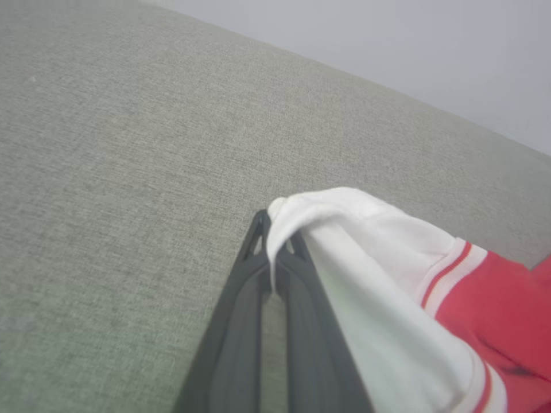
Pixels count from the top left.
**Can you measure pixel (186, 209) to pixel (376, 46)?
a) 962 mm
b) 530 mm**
b

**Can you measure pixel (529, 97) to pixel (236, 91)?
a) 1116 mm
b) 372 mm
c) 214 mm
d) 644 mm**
d

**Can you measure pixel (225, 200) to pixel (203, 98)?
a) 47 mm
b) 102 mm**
b

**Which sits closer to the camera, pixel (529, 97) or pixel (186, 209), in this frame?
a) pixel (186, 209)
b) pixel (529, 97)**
a

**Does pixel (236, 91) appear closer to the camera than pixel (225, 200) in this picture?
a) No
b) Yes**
a

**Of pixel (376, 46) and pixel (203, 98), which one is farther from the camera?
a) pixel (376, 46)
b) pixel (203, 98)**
a

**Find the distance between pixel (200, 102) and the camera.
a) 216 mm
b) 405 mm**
a

